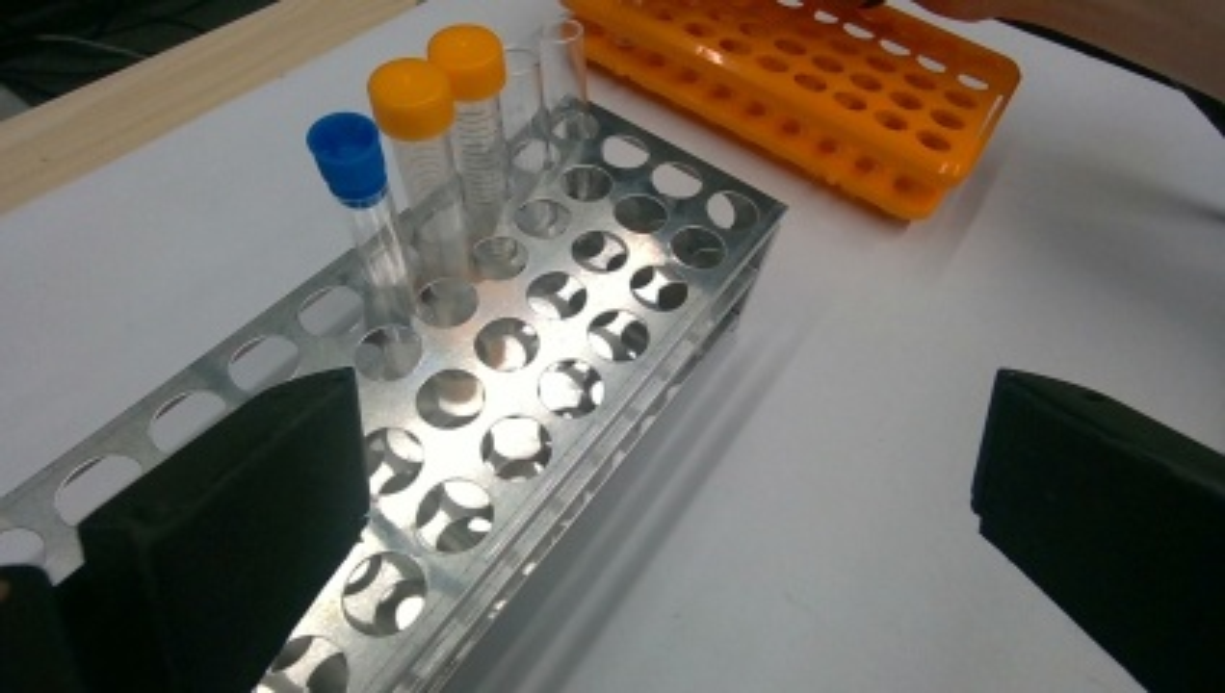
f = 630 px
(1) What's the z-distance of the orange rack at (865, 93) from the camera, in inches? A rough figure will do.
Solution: approximately 13 inches
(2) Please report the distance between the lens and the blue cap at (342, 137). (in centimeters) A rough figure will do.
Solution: approximately 15 centimeters
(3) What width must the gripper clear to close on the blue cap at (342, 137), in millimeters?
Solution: approximately 16 millimeters
